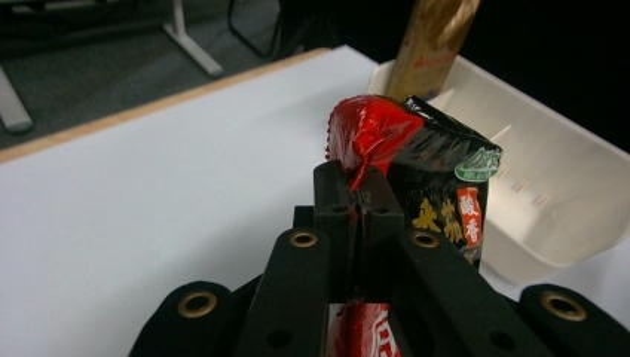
* **depth to the surface at <130, 183>:** 28.3 centimetres
* **the surface at <554, 121> vs the surface at <291, 249> closest:** the surface at <291, 249>
* **the surface at <308, 64> z distance from camera:** 47.3 centimetres
